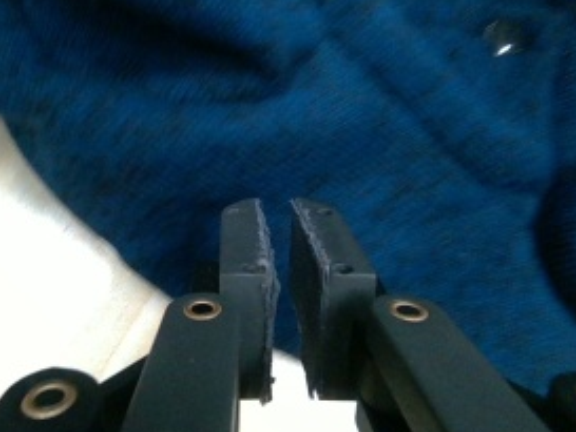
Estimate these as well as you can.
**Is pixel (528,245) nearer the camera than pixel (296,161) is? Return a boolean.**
False

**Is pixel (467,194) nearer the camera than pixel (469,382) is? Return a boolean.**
False

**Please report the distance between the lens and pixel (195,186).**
The camera sees pixel (195,186) at a depth of 10 cm.

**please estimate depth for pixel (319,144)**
In this image, the depth of pixel (319,144) is roughly 12 cm.

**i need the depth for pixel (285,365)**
The distance between the lens and pixel (285,365) is 11 cm.

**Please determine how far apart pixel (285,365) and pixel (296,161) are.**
Measured in 3D, the distance from pixel (285,365) to pixel (296,161) is 5 cm.

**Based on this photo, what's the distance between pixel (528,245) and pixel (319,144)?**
In the real scene, pixel (528,245) and pixel (319,144) are separated by 8 cm, point to point.

